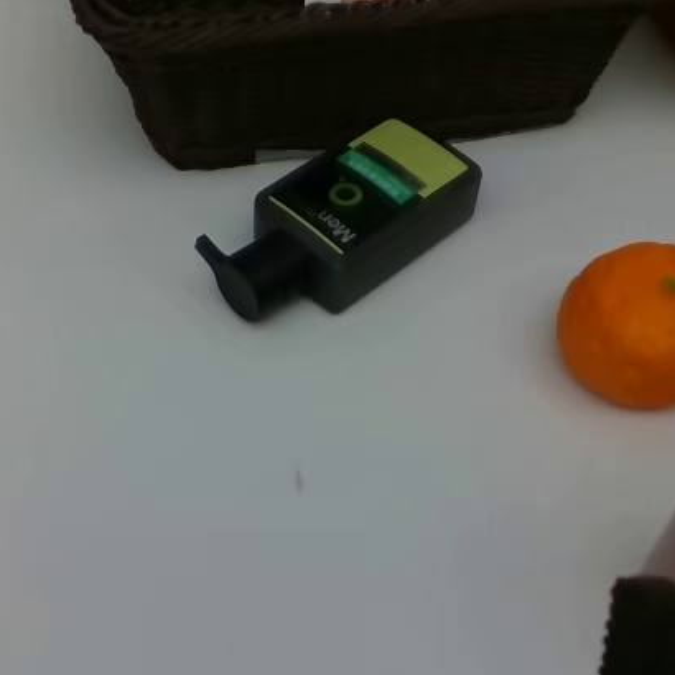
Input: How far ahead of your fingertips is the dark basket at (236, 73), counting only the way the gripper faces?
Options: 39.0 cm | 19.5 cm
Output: 39.0 cm
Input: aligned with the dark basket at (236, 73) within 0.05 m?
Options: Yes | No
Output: Yes
